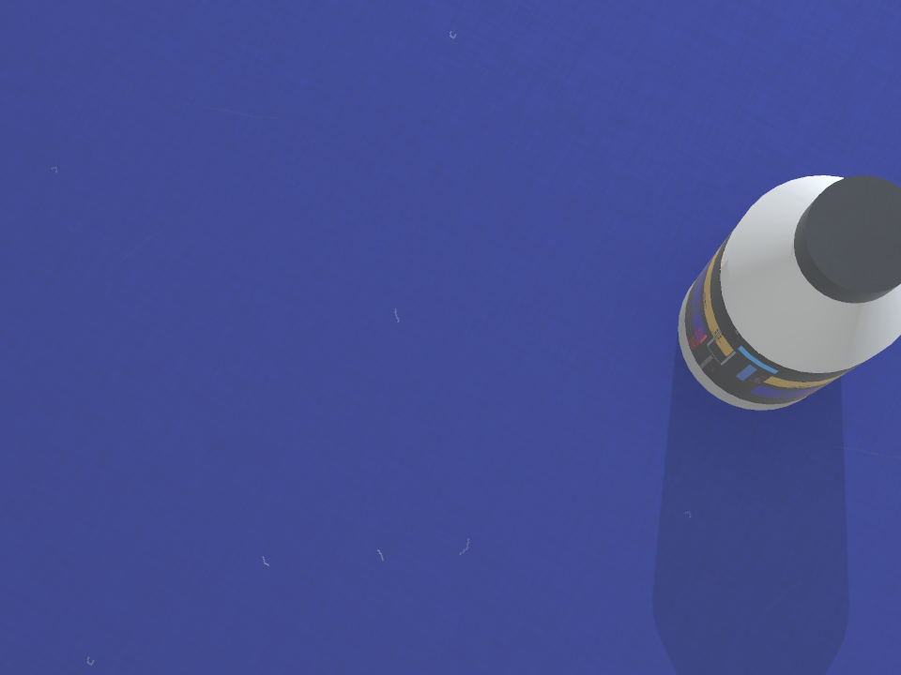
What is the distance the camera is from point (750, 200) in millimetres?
531

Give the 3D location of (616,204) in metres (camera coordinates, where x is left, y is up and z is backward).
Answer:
(-0.056, 0.044, -0.531)

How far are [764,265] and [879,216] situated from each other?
37mm

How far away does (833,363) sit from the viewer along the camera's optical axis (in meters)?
0.43

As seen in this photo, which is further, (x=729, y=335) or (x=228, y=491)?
(x=228, y=491)

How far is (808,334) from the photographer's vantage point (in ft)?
1.37

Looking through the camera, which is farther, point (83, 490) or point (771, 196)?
point (83, 490)

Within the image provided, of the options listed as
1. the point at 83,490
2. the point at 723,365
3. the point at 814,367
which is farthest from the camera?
the point at 83,490

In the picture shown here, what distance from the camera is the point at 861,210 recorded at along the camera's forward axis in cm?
39.3

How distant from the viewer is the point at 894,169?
53.4cm

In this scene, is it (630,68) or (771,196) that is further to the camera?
(630,68)

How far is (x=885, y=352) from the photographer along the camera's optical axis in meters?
0.52

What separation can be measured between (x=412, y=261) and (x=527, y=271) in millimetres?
39

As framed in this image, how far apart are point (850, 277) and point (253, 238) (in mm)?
215

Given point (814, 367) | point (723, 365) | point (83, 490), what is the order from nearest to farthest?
point (814, 367), point (723, 365), point (83, 490)

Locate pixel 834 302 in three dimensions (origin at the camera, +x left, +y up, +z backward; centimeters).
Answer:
(-9.9, 0.9, -40.6)

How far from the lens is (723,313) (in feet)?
1.47

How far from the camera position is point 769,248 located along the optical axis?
1.370 ft

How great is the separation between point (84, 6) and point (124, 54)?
2.2 cm

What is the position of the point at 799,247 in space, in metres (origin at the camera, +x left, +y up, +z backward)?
(-0.088, 0.023, -0.399)

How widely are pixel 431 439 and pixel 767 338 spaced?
13.2cm

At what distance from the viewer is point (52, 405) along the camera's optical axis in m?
0.52

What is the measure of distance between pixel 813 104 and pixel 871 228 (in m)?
0.15
